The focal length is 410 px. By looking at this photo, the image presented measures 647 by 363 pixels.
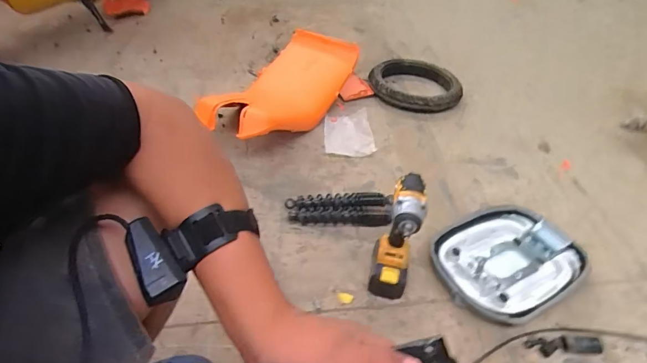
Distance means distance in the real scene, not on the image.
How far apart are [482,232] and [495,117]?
880mm

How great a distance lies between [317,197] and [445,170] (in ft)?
1.49

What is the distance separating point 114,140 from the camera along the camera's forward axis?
34.7 cm

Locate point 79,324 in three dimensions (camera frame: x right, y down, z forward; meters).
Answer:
(-0.220, 0.129, 0.368)

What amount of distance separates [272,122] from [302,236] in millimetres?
321

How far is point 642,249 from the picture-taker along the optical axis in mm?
1096

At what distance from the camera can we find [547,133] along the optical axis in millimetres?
1586

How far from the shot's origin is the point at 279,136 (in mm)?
1297

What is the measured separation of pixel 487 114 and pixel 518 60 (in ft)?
1.55

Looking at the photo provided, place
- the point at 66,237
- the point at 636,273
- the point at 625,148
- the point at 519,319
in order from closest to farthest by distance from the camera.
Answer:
the point at 66,237, the point at 519,319, the point at 636,273, the point at 625,148

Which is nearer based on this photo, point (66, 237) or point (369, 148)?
point (66, 237)

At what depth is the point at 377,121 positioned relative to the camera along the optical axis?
1.47 meters

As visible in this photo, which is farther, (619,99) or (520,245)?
(619,99)

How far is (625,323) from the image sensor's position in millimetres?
893

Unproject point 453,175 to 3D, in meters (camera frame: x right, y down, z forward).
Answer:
(0.405, -0.020, 1.265)

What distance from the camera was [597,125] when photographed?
161.3 cm

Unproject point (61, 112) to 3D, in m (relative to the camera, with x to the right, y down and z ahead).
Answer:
(-0.207, -0.054, 0.322)

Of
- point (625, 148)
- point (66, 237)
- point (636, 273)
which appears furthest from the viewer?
point (625, 148)

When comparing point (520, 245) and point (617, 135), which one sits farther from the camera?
point (617, 135)

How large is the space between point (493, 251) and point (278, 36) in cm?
141.6

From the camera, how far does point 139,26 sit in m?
1.92

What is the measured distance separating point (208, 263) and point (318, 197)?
73.5 centimetres

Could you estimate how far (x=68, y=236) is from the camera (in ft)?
1.21
